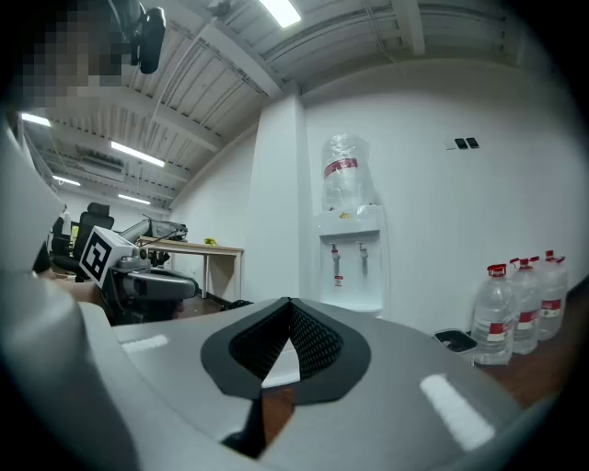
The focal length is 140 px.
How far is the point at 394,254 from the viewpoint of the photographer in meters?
0.766

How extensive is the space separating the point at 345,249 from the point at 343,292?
17.8 centimetres

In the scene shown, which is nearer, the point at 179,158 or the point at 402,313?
the point at 402,313

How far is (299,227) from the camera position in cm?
90.8

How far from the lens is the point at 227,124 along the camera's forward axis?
6.904ft

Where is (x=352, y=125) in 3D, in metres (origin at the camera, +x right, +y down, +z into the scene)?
(0.547, -0.972, 1.038)

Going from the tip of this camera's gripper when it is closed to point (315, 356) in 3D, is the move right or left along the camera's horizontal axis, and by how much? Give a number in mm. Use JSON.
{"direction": "right", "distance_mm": 20}

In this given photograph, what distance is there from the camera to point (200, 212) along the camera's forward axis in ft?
8.358

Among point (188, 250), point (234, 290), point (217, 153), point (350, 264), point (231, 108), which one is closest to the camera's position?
point (350, 264)

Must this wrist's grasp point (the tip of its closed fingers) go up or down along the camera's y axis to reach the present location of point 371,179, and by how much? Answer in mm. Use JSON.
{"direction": "up", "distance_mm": 308}

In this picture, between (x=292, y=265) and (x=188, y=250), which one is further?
(x=188, y=250)

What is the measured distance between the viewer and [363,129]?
0.977 meters

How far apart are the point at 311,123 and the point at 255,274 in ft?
5.315

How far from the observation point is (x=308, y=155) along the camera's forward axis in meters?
1.245

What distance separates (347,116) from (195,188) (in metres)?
3.593

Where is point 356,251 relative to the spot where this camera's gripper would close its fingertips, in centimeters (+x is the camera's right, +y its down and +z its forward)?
(26.3, 2.9, 42.6)

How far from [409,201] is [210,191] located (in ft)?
9.732

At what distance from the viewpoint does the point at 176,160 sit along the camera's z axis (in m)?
2.826

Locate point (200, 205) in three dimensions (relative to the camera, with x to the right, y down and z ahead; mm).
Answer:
(-1988, -549, 2624)

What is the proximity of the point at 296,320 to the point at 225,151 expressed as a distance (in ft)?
9.969

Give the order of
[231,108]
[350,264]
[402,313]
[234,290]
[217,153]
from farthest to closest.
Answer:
[217,153] > [231,108] > [234,290] > [402,313] > [350,264]

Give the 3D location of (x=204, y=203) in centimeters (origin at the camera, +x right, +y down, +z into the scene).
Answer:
(-176.9, -55.1, 248.2)

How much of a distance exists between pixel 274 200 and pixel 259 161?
52.7cm

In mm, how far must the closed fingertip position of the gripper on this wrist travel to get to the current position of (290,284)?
804

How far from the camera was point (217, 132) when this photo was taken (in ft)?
7.427

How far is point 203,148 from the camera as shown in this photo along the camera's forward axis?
262.5 cm

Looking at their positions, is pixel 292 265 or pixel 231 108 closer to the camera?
pixel 292 265
